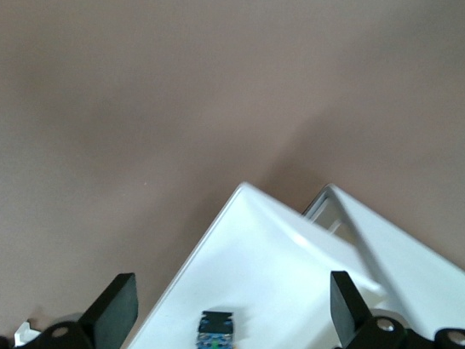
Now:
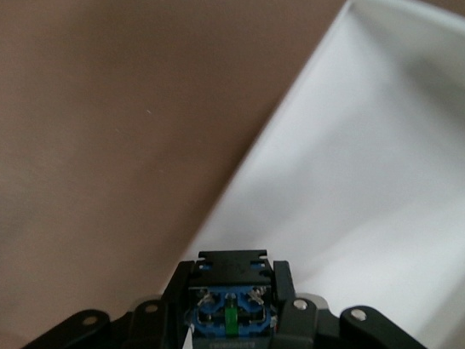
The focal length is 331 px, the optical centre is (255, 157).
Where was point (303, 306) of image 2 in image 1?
on the gripper
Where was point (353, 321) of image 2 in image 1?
on the gripper
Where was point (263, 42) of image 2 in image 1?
[222, 141]
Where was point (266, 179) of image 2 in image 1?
[202, 266]
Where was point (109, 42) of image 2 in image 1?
[118, 140]
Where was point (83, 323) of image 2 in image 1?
on the gripper
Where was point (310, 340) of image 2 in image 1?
on the gripper
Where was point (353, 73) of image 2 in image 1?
[246, 218]
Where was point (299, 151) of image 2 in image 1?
[219, 253]
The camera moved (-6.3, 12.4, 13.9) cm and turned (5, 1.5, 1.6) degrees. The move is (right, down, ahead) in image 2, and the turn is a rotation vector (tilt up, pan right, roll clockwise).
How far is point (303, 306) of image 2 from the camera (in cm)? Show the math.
Match in image 1: it moves with the camera, so can't triangulate
Depth ~ 11.4 cm
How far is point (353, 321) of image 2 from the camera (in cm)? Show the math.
Match in image 1: it moves with the camera, so can't triangulate
Depth ~ 10.4 cm
